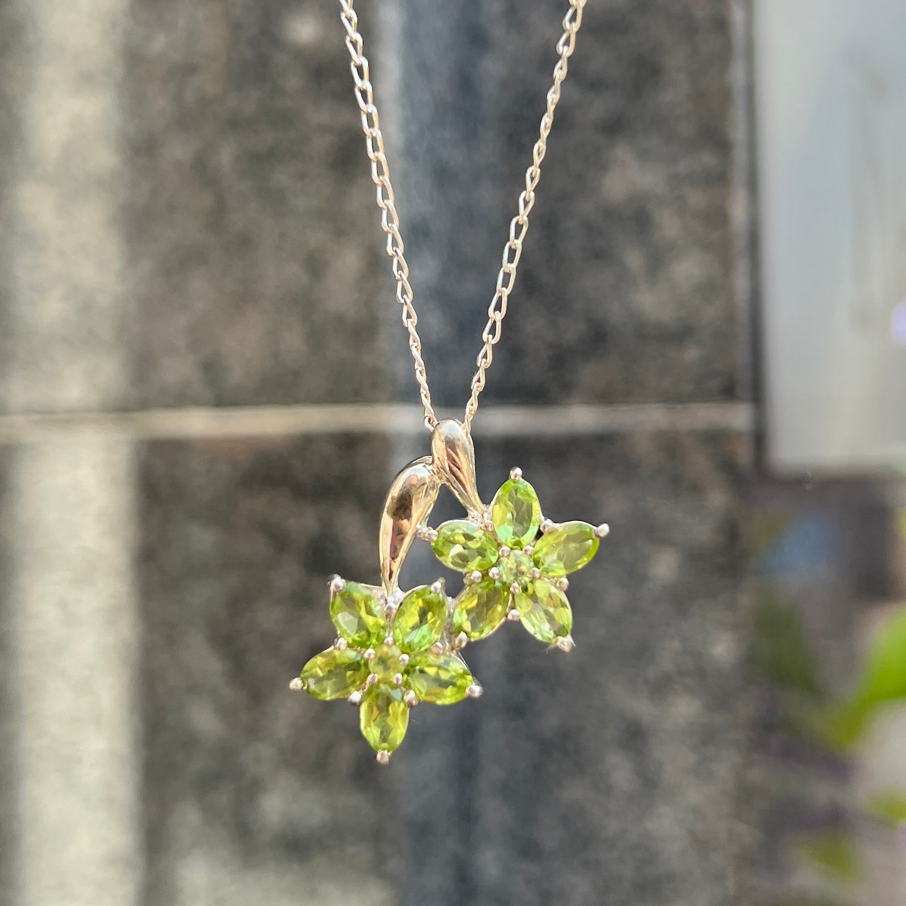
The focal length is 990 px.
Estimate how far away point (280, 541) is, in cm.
9.4
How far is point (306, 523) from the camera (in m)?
0.094
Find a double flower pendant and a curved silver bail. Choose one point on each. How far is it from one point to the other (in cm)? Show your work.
Double flower pendant: at (434, 621), depth ≈ 7.2 cm
Curved silver bail: at (405, 516), depth ≈ 7.2 cm
Gap in the image plane ≈ 0.8 cm
Depth gap = 7.2 − 7.2 = 0.0 cm
Straight-line distance = √(gap in the image plane² + depth gap²) = √(0.8² + 0.0²) = 0.8 cm
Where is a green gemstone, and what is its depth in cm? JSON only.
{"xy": [565, 548], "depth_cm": 7.2}
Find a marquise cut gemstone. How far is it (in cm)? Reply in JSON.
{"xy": [383, 716], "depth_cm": 7.2}
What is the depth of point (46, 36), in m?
0.097
